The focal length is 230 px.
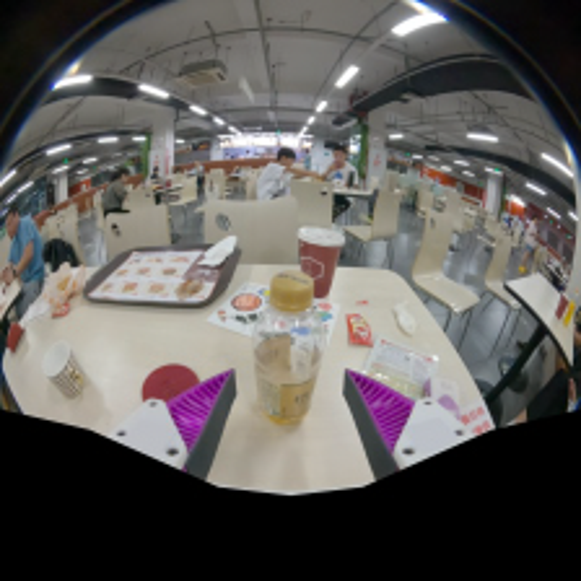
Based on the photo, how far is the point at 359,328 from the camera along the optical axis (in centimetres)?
38.6

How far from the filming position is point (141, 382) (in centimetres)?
25.1

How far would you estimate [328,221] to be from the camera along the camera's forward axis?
5.403ft

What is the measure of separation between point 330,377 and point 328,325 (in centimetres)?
11.3

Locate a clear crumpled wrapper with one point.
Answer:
(395, 385)

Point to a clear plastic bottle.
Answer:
(286, 359)

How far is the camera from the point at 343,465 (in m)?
0.183

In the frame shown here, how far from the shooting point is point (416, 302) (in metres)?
0.470

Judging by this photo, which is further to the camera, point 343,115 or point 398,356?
point 343,115

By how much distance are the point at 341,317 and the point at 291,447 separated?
0.840ft

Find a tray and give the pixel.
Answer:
(156, 276)

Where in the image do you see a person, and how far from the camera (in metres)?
(276,177), 2.273 metres

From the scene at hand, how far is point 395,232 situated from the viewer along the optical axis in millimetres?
1843

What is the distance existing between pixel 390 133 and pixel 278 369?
25.957ft

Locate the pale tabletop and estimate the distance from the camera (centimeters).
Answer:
(130,351), 29.5 centimeters

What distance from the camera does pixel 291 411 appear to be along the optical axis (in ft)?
0.658

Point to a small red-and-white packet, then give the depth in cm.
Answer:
(359, 330), 38.0 cm

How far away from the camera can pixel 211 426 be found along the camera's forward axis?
0.085m

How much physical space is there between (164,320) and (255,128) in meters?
7.643

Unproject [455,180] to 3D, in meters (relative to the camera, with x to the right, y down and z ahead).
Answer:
(5.764, -3.847, 5.655)

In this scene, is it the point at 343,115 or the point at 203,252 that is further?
the point at 343,115

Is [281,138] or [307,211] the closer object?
[307,211]

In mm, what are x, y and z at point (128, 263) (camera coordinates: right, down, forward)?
(-504, -80, 560)
